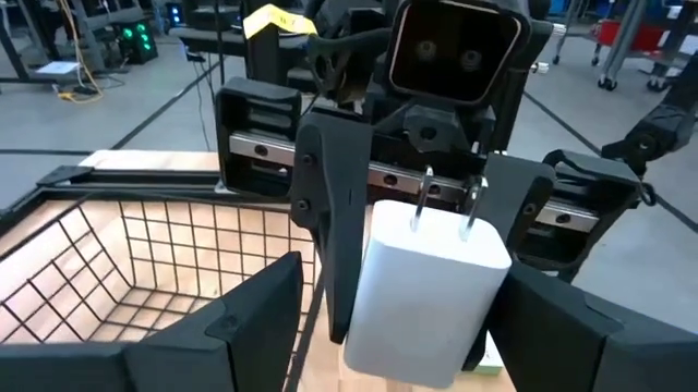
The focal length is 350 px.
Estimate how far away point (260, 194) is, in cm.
18.4
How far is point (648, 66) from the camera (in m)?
4.769
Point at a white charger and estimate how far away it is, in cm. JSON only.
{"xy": [428, 286], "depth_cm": 8.6}
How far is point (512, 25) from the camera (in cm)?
13.9
